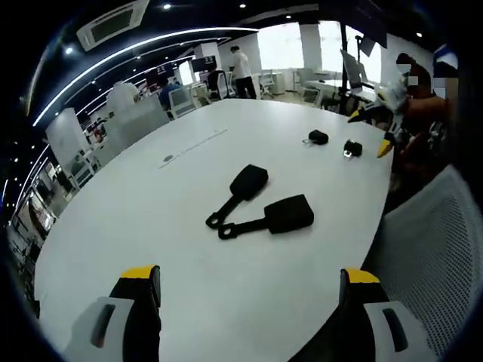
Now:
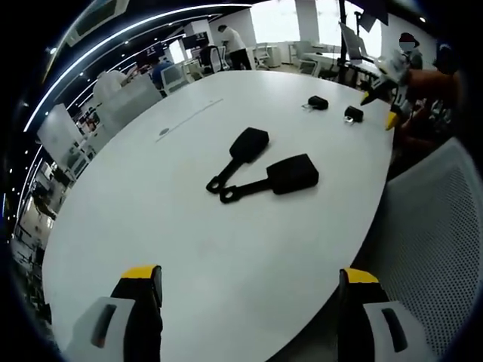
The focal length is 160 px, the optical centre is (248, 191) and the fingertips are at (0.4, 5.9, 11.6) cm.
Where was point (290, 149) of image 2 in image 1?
[288, 188]
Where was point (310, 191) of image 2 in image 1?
[305, 230]
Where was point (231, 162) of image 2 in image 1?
[230, 199]
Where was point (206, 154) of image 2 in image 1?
[207, 187]
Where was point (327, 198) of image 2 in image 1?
[321, 238]
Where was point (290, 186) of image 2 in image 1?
[286, 226]
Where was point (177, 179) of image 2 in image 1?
[178, 209]
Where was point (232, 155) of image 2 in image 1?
[232, 192]
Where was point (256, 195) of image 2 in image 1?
[253, 234]
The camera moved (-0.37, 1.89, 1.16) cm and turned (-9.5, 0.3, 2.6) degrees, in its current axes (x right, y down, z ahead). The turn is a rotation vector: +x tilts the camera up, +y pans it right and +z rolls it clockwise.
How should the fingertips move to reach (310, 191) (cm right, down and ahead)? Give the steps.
Match in image 1: (305, 230)
Lens distortion: small
Without the rotation = (305, 230) rotated by (9.5, -0.3, -2.6) degrees = (304, 200)
Parallax in y = 200 − 191 = 9 px, too small to triangulate
Depth by eye ≈ 23.5 cm
Right of the camera ≈ 9.7 cm
Down from the camera ≈ -0.1 cm
Offset = (right, down, depth) − fingertips = (9.7, -0.1, 23.5) − (0.4, 5.9, 11.6) = (9.3, -6.0, 11.9) cm
Is that point where the fingertips would close? no
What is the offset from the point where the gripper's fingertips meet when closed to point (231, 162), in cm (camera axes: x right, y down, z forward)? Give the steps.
Match in image 1: (230, 199)
Lens distortion: small
Without the rotation = (230, 199) rotated by (9.5, -0.3, -2.6) degrees = (229, 173)
Parallax in y = 173 − 162 = 11 px
Pixels from centre = 173 − 191 = -18 px
Depth = (focal length × move down − pixels from centre × move ahead) / parallax = (160 × 1.89 − (-18) × 1.16) / 11 = (302.4 − (-20.88)) / 11 = 323.28 / 11 = 29.4 cm
Right of the camera = (x − centre x) × depth / focal length = (231 − 248) × 29.4 / 160 = -3.1 cm
Down from the camera = (y − centre y) × depth / focal length = (162 − 191) × 29.4 / 160 = -5.3 cm
Offset = (right, down, depth) − fingertips = (-3.1, -5.3, 29.4) − (0.4, 5.9, 11.6) = (-3.5, -11.2, 17.8) cm
Is that point where the fingertips would close? no
